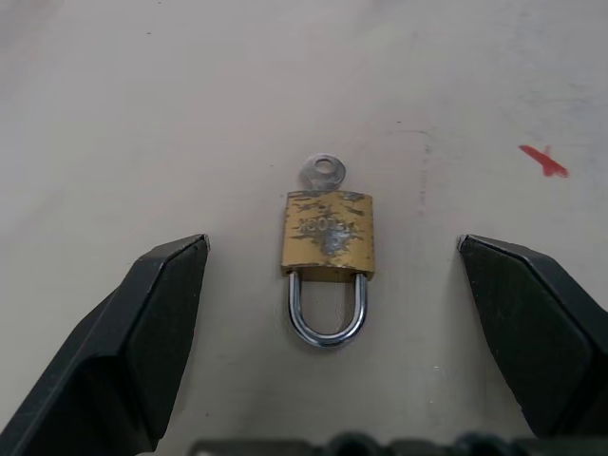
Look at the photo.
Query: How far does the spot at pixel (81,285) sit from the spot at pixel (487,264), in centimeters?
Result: 9.7 centimeters
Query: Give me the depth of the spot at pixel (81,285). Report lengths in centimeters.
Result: 9.1 centimeters
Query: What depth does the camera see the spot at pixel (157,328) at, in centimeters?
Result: 6.8 centimeters
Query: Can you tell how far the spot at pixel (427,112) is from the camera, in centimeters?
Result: 11.7 centimeters
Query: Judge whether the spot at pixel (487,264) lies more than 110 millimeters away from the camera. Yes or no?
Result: no
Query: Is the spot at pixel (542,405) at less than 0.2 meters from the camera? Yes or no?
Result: yes
